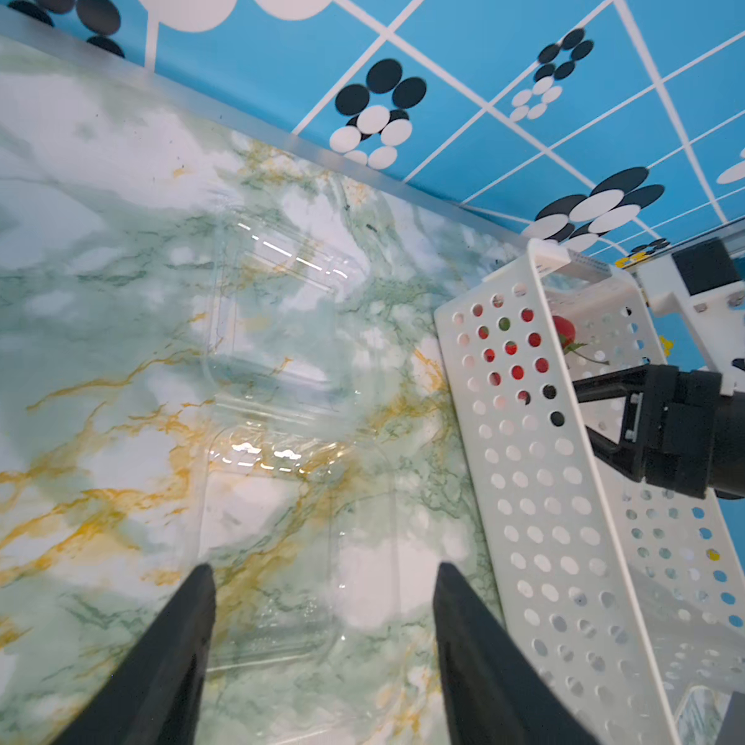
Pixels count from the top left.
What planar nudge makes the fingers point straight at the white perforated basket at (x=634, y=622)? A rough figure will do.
155 millimeters right and 116 millimeters down in the tool frame.
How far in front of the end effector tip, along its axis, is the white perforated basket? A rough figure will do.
Around 64 millimeters to go.
